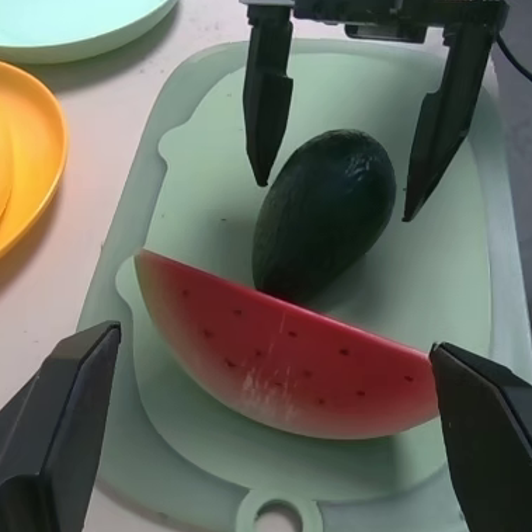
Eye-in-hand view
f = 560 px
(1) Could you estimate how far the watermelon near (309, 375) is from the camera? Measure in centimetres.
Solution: The camera is 20.5 cm from the watermelon near (309, 375).
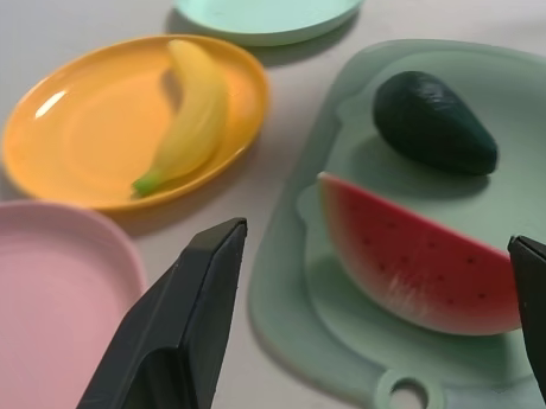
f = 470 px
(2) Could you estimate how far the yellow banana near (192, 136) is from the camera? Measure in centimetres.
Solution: The camera is 32.6 cm from the yellow banana near (192, 136).
